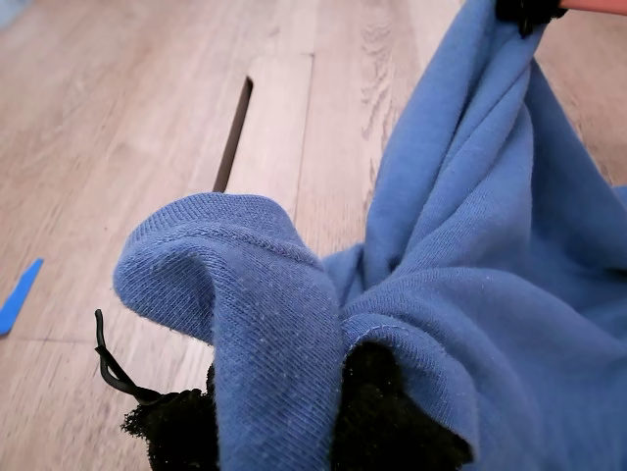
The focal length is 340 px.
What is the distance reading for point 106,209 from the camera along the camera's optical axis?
0.34 m

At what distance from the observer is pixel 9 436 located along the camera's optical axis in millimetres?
238

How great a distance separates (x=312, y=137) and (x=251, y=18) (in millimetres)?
308

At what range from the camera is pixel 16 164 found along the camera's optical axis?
1.311 feet

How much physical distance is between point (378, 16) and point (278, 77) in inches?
7.37

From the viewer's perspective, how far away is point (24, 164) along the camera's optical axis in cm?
39.8

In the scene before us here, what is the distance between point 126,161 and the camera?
0.38 meters

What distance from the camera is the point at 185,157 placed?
36.8 centimetres

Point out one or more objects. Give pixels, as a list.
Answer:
- shirt (440, 294)

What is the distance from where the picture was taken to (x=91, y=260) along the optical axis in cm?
31.1

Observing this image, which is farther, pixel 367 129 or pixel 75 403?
pixel 367 129

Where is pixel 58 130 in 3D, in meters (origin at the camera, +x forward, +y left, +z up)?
(0.427, 0.319, 0.129)

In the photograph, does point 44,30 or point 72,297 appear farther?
point 44,30

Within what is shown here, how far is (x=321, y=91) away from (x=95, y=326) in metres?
0.33

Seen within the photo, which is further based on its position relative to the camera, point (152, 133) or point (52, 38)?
point (52, 38)

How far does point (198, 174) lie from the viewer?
35.2 cm

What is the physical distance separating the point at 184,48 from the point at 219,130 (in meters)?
0.21

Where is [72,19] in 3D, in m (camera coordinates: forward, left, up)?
(0.622, 0.442, 0.392)
